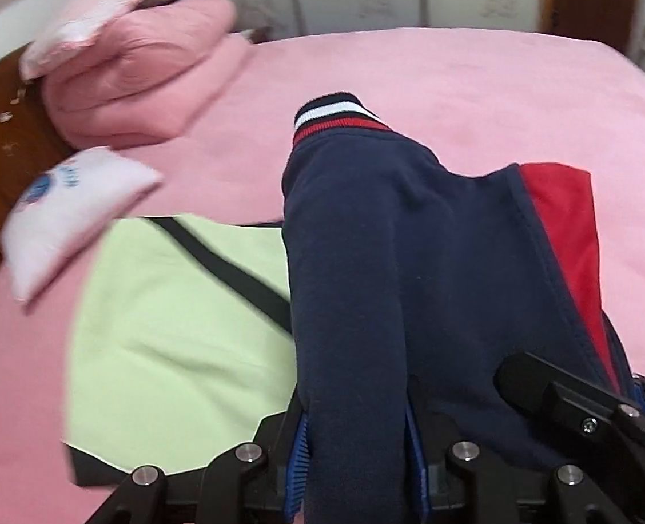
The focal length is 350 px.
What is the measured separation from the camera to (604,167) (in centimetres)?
58.1

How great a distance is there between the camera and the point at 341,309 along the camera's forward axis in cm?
11.1

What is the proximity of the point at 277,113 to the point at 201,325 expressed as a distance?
700 millimetres

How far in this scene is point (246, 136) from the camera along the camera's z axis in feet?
2.932

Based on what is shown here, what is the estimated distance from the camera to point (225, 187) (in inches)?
30.01

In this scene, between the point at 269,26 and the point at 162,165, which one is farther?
the point at 269,26

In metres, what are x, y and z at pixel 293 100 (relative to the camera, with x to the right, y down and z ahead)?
(-0.095, -0.480, 0.968)

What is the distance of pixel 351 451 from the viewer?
0.088 m

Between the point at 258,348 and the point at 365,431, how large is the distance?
0.353 metres

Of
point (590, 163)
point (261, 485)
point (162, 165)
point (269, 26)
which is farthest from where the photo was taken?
point (269, 26)

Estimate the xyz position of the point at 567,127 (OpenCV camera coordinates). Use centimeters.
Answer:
(60.5, -36.3, 69.0)

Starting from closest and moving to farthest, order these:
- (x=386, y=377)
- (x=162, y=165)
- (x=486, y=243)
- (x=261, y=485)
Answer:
1. (x=261, y=485)
2. (x=386, y=377)
3. (x=486, y=243)
4. (x=162, y=165)

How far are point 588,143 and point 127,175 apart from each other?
44.35 inches

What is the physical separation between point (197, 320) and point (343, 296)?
0.385 m

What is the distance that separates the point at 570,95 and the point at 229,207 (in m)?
1.030

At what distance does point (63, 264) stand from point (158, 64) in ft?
2.128

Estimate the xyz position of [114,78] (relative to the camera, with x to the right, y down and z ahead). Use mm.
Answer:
(-665, -588, 855)

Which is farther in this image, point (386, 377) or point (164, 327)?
point (164, 327)

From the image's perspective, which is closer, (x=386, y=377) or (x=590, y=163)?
(x=386, y=377)

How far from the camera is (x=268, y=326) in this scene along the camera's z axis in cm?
44.1

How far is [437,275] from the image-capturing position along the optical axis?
5.28 inches

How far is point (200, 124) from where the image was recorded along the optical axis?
3.320ft

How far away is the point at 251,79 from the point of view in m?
1.163
